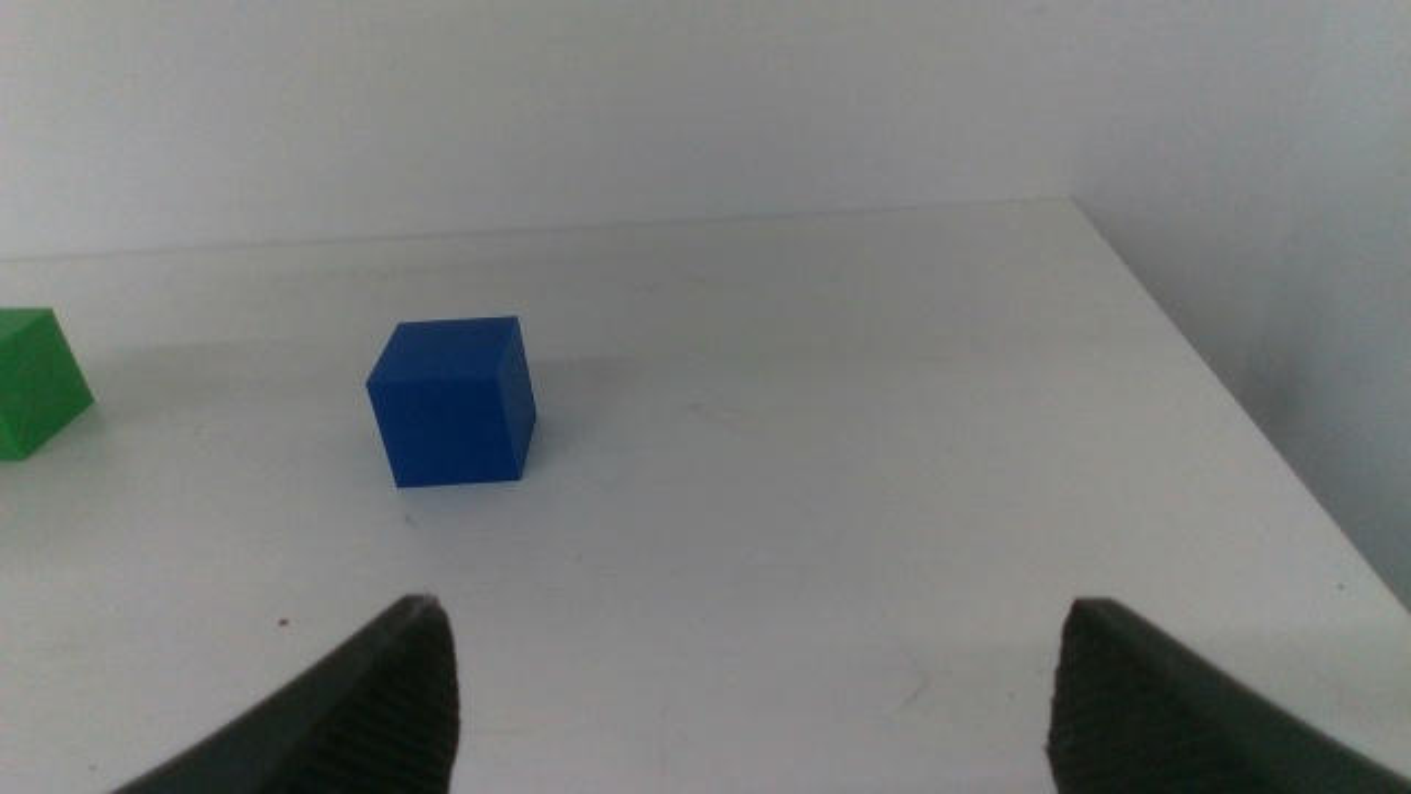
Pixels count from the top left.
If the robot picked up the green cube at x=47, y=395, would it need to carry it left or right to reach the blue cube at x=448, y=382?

right

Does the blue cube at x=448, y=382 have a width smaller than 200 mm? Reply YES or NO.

YES

